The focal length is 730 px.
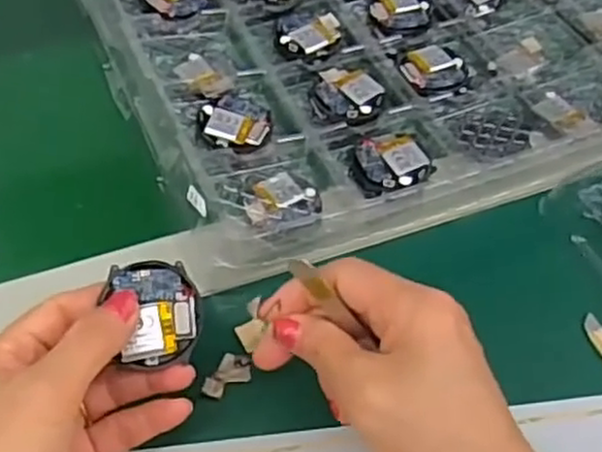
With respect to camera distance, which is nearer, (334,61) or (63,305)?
(63,305)

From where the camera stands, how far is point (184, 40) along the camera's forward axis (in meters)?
0.46

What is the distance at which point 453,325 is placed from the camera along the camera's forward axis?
0.27 m

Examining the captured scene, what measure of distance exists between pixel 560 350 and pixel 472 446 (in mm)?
169

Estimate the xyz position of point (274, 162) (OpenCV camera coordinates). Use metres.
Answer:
(-0.015, -0.035, 0.405)

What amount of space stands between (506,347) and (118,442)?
232 millimetres

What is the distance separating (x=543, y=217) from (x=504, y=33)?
0.477 feet

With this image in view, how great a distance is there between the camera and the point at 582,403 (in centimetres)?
35.3

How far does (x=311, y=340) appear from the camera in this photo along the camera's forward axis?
0.29 meters

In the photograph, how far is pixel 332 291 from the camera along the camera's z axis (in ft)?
0.94

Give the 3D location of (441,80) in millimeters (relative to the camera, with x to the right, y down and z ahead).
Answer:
(85, -88, 449)

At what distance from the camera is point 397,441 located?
258 mm

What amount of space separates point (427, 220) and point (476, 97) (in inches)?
3.96

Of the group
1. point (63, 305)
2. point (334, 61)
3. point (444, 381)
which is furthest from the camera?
point (334, 61)

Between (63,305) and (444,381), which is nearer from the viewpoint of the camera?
(444,381)

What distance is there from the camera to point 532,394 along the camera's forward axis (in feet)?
1.36

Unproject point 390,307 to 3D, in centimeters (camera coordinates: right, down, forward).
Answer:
(3.3, 3.1, 27.3)

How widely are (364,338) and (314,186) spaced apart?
0.13 m

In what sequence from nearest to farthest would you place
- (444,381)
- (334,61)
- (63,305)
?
(444,381) < (63,305) < (334,61)

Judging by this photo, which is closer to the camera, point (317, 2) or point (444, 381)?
point (444, 381)

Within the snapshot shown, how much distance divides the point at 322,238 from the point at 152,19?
193mm

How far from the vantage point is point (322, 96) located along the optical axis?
43.6 centimetres

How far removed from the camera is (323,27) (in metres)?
0.47
